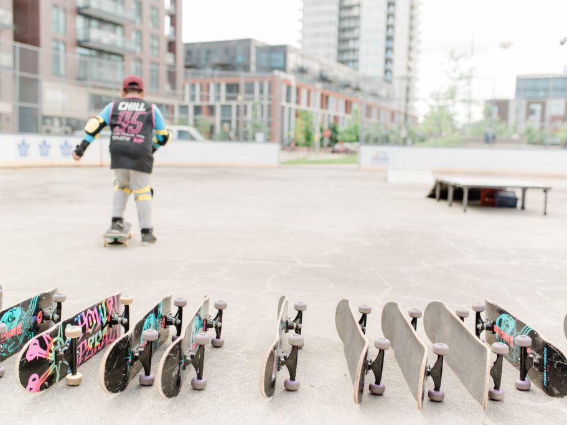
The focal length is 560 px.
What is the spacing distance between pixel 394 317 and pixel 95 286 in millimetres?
2525

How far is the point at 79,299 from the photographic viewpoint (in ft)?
13.5

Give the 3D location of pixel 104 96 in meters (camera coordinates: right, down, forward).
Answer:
(-8.04, -5.21, 24.98)

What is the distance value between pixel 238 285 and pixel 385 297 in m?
1.23

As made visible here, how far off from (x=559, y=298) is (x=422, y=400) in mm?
2399

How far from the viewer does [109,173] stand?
767 inches

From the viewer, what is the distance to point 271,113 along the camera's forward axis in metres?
27.6

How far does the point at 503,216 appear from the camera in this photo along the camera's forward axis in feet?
33.9

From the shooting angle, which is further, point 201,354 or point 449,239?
point 449,239

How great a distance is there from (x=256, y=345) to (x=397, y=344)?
83 cm

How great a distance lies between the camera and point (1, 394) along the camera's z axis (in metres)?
2.59

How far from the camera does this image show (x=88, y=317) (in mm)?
2973

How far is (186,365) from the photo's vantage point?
9.05 feet

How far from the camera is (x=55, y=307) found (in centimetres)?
332

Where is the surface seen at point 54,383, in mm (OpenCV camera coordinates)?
(-1104, 825, 2671)

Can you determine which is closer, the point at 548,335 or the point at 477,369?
the point at 477,369

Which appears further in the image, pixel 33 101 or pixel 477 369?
pixel 33 101

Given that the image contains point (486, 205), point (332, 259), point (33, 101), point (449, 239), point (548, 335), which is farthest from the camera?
point (33, 101)

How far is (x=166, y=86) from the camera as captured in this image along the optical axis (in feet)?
88.7

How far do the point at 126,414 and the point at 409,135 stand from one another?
26223 mm

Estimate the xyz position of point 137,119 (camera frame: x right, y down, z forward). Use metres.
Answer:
(-1.61, -1.03, 6.12)

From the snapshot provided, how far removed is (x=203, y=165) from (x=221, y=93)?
3755 millimetres

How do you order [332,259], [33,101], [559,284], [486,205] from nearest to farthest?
[559,284] < [332,259] < [486,205] < [33,101]
